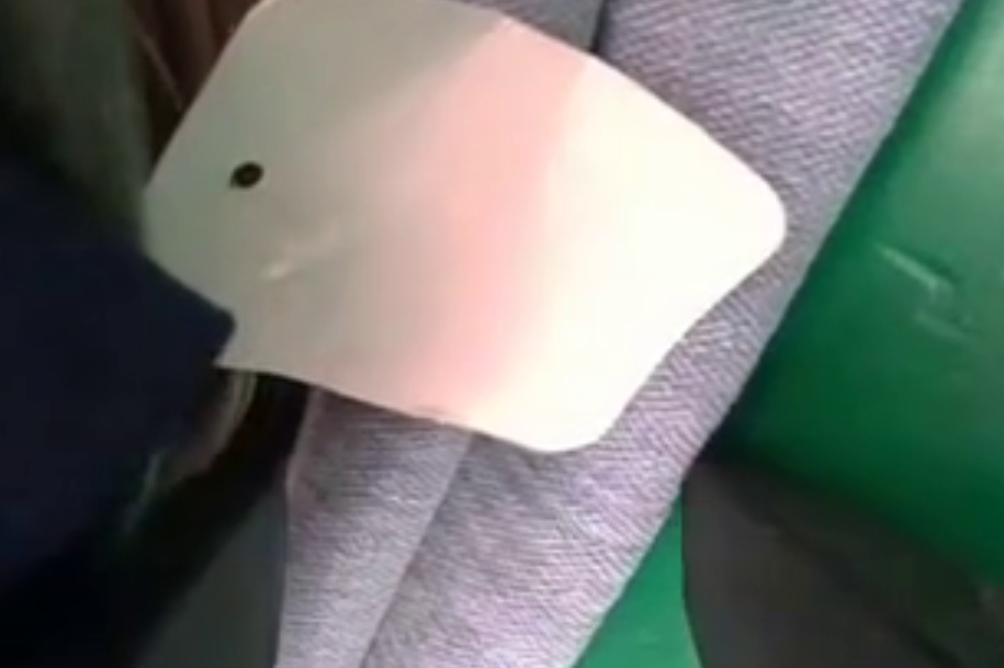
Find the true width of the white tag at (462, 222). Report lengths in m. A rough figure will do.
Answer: 0.03 metres
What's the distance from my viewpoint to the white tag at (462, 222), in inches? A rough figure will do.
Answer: 4 inches
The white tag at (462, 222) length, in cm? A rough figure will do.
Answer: 5 centimetres
